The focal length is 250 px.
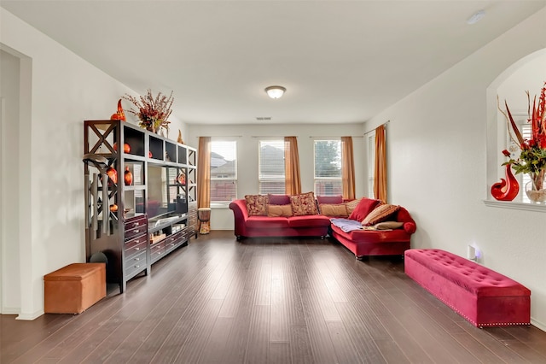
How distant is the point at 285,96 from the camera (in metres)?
4.36

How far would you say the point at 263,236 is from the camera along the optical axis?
5.45 meters

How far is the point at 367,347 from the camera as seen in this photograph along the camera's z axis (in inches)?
74.2

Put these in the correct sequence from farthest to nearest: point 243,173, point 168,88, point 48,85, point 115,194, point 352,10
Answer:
point 243,173, point 168,88, point 115,194, point 48,85, point 352,10

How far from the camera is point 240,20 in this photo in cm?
223

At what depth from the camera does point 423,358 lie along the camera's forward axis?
5.80 ft

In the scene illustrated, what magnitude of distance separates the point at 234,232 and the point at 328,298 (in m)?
3.69

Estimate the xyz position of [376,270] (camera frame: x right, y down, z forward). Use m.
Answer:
(1.45, 1.24, 3.57)

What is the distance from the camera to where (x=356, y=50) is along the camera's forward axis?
2787 millimetres

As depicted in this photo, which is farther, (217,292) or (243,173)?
(243,173)

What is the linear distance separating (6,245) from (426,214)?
16.5 ft

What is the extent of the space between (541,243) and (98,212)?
4.31 meters

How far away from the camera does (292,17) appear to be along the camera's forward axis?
2191 mm

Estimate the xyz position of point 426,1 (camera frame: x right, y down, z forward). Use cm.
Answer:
(122, -142, 201)

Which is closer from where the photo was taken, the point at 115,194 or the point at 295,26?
the point at 295,26

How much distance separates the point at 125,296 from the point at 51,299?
24.8 inches

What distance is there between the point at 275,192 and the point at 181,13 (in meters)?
4.85

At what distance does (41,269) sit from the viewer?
2.40 metres

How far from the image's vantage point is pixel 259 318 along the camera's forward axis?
7.54 ft

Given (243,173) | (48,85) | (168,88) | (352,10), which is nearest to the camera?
(352,10)

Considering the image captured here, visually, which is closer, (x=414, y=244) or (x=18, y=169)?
(x=18, y=169)

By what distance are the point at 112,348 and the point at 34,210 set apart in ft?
4.80

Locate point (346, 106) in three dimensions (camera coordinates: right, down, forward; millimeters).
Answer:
(1443, -1476, 4977)
